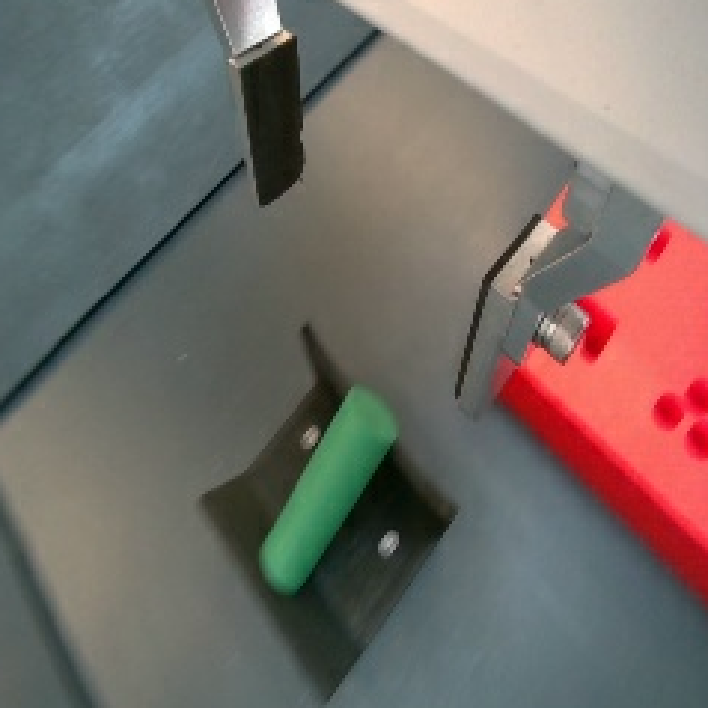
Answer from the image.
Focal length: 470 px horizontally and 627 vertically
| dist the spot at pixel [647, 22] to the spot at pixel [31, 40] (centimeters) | 41.3 |
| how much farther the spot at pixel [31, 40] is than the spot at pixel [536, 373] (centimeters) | 4.9 |
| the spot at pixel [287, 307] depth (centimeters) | 36.8 |
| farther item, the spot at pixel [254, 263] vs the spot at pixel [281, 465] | spot at pixel [254, 263] |
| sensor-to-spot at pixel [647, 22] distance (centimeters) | 6.2 |
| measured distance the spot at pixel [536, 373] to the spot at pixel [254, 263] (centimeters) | 22.7 |
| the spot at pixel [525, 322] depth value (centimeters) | 10.8 |
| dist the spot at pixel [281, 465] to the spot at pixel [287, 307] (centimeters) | 9.7 |
